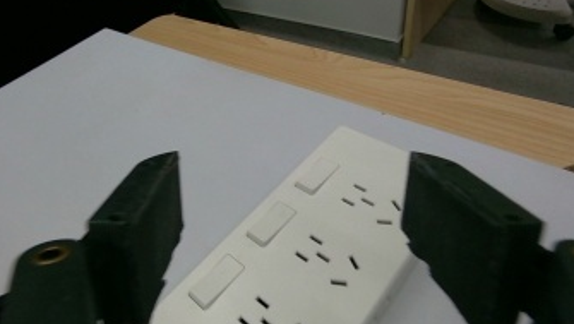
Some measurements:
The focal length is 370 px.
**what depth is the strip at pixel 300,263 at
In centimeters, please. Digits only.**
19.4

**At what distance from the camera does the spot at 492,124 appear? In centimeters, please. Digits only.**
31.4

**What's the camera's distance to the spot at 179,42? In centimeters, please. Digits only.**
48.2

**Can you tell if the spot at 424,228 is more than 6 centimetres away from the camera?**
Yes.

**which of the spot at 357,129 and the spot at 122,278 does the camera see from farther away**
spot at 357,129

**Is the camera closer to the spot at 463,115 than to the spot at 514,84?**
Yes.

